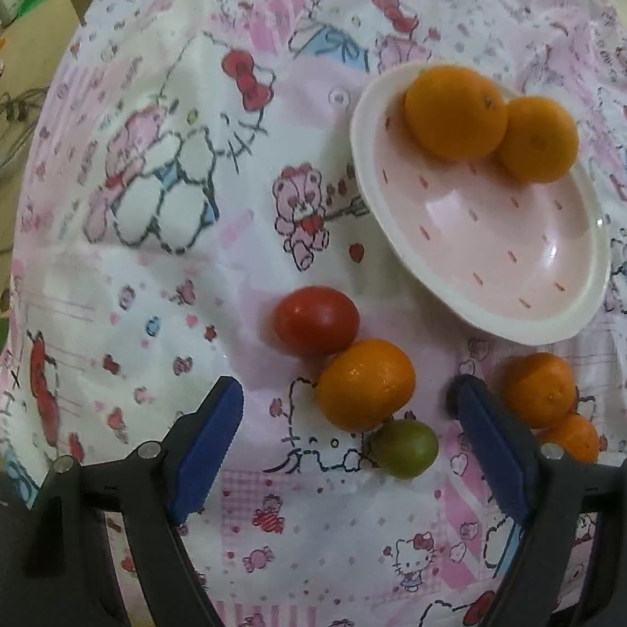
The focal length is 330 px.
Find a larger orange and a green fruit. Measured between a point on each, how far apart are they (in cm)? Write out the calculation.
Larger orange: at (370, 381), depth ≈ 12.8 cm
Green fruit: at (402, 447), depth ≈ 13.9 cm
Gap in the image plane ≈ 3.9 cm
Depth gap = 13.9 - 12.8 = 1.1 cm
Distance = sqrt(gap in the image plane^2 + depth gap^2) = sqrt(3.9^2 + 1.1^2) = 4.1 cm
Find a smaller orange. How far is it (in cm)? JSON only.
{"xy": [576, 435], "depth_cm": 14.9}
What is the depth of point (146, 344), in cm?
12.5
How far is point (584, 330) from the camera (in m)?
0.185
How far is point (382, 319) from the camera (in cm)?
16.3
